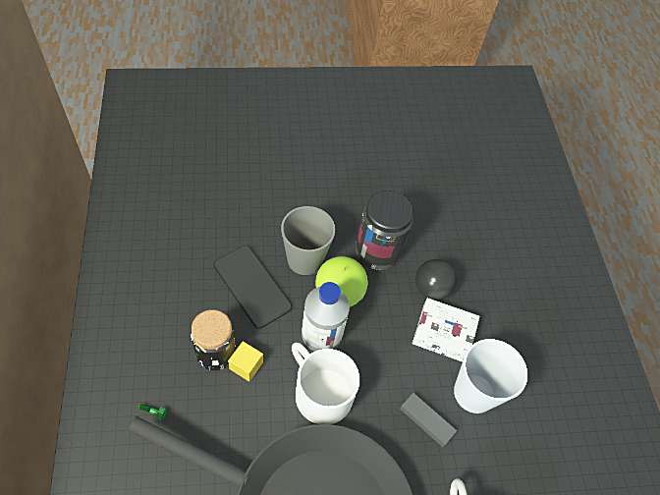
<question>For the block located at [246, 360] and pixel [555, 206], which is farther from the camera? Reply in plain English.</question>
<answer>Farther: pixel [555, 206]</answer>
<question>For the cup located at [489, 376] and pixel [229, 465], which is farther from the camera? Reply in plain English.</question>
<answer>Farther: the cup located at [489, 376]</answer>
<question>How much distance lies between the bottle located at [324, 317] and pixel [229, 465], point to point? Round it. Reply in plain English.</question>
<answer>That's roughly 24 centimetres.</answer>
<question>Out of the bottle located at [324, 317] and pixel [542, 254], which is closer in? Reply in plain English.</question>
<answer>The bottle located at [324, 317] is closest.</answer>
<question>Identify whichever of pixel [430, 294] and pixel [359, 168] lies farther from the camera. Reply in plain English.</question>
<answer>Pixel [359, 168], it's more distant.</answer>
